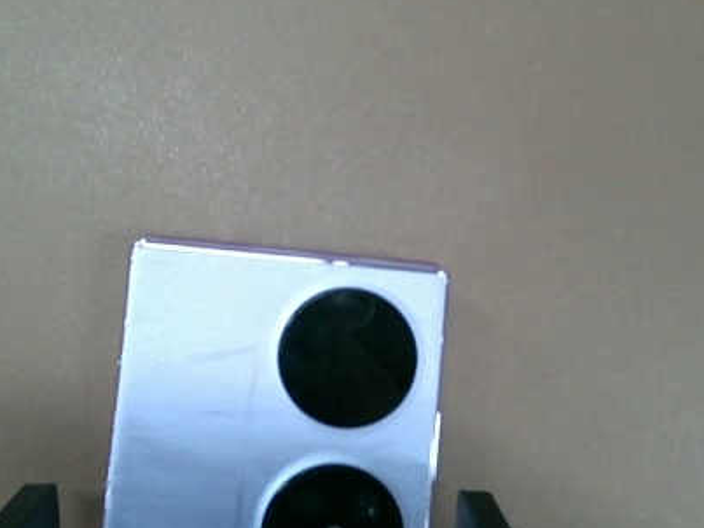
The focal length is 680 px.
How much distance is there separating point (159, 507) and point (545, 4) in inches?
6.44

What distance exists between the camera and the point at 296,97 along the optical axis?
177 mm

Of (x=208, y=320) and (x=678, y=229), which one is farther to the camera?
(x=678, y=229)

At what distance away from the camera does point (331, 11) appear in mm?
180

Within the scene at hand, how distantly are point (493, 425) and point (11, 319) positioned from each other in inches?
4.93

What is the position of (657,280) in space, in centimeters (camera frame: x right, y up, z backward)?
(8.2, -0.4, -18.6)

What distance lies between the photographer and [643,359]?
184 mm

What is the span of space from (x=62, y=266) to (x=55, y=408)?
1.39 inches

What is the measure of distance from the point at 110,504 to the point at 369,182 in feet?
0.328

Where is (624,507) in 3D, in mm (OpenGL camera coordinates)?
(71, -63, -180)

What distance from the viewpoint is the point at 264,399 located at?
155mm

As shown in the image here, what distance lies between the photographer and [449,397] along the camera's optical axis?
0.176 metres

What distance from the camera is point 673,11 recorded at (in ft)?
0.632

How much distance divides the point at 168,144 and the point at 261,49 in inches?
1.38

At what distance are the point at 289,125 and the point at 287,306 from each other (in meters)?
0.050

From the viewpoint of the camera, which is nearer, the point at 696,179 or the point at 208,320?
the point at 208,320

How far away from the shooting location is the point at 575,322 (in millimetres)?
182

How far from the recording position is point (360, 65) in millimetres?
180

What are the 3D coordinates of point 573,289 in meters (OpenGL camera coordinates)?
(0.058, -0.007, -0.183)

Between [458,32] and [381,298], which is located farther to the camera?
[458,32]

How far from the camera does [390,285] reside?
0.161 meters
